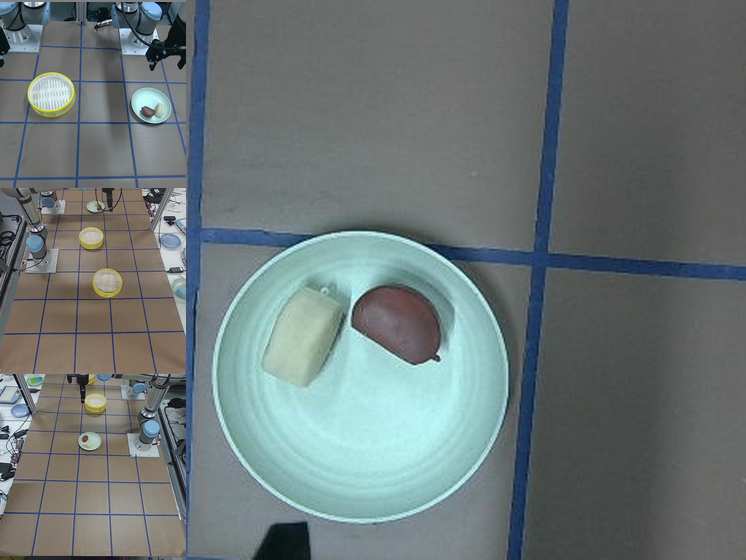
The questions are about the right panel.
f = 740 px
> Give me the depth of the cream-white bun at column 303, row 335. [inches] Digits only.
19.0
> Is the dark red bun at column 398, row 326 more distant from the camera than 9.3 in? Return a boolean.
true
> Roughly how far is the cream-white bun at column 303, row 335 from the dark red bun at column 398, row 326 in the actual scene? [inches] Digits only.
2.5
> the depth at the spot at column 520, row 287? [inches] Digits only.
20.4
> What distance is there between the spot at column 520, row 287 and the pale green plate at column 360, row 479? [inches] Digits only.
7.0
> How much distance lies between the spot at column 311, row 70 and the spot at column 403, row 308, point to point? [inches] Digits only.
6.9
